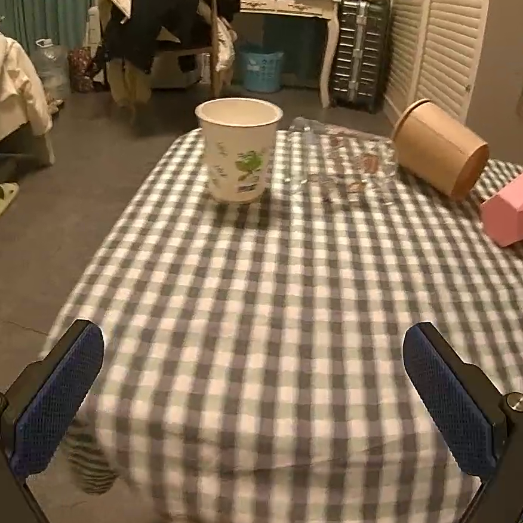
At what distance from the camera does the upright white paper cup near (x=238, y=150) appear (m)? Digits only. 0.290
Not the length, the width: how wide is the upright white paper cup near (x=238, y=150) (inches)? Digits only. 2.3
